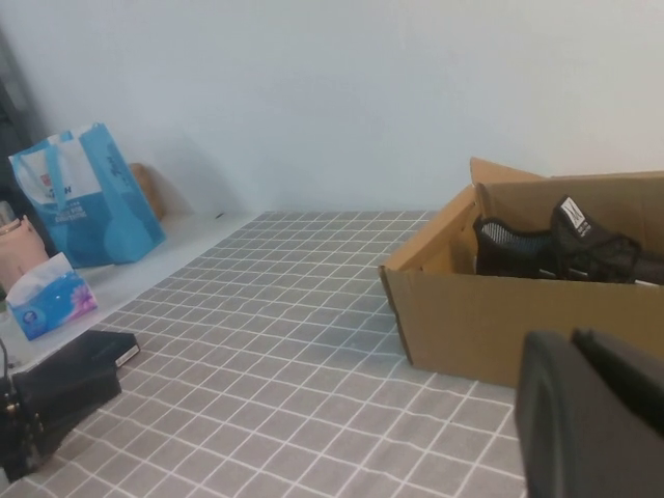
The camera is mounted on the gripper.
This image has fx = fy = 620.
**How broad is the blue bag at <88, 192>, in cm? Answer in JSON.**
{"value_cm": 23.0}

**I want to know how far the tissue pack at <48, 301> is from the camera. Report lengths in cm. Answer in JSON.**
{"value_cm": 109.1}

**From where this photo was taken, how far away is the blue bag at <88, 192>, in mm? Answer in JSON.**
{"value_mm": 1264}

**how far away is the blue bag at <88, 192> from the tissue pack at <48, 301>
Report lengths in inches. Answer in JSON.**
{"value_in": 10.6}

